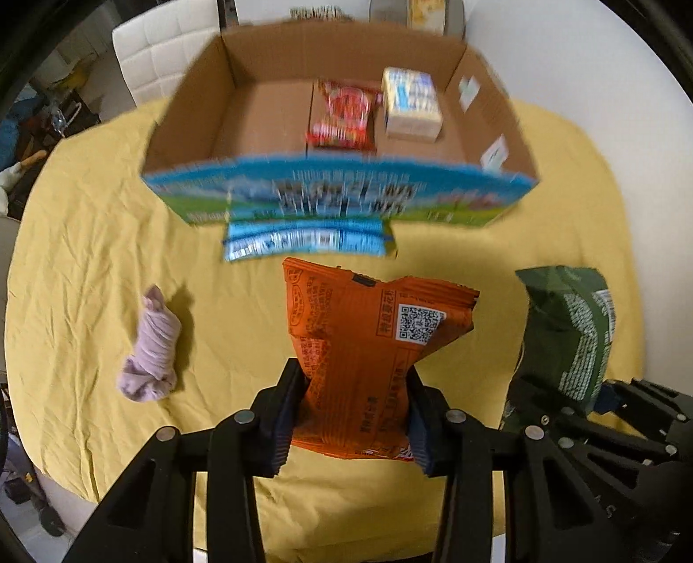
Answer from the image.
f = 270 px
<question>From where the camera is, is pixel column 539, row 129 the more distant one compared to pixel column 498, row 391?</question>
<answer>Yep</answer>
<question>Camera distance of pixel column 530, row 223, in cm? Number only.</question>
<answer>30.0</answer>
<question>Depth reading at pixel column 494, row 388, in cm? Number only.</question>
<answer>26.4</answer>
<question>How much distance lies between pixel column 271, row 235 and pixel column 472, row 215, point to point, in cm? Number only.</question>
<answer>21.7</answer>
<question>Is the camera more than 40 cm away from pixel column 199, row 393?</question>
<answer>Nope</answer>
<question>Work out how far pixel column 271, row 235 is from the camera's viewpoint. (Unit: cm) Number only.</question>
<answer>27.7</answer>
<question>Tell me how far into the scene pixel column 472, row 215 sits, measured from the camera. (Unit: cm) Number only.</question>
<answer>26.8</answer>
